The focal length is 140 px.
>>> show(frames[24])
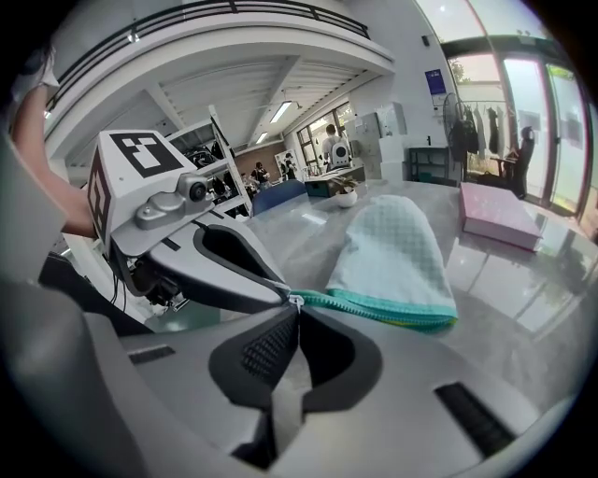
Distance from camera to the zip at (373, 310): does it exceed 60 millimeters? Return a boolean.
true

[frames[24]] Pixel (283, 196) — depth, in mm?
698

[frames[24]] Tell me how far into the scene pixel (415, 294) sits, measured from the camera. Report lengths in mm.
112

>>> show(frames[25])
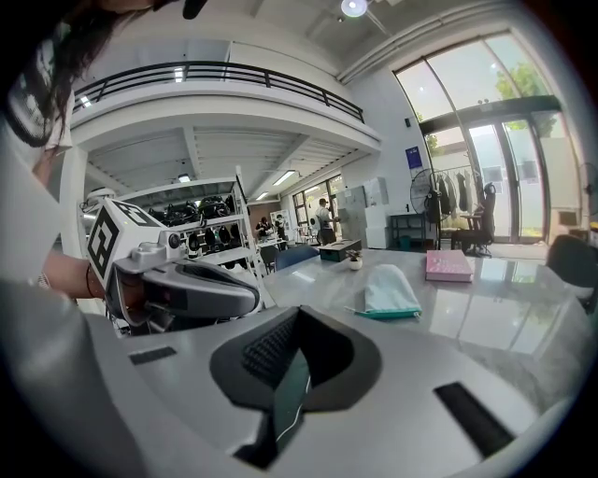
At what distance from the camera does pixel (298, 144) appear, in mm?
2483

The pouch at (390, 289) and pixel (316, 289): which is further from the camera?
pixel (316, 289)

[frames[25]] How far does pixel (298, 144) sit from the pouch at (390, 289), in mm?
2905

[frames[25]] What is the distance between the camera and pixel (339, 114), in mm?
2030

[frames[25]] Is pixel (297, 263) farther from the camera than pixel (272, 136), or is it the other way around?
pixel (272, 136)

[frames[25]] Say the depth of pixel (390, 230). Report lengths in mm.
2965

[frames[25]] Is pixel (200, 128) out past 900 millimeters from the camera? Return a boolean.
true

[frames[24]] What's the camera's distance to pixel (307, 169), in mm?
4912

